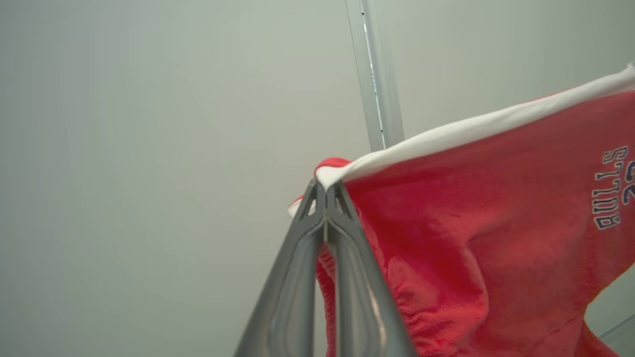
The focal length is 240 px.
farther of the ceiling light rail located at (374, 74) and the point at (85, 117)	The ceiling light rail located at (374, 74).
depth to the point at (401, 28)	49 cm.
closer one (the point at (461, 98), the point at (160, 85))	The point at (160, 85).
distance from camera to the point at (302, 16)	44 cm.
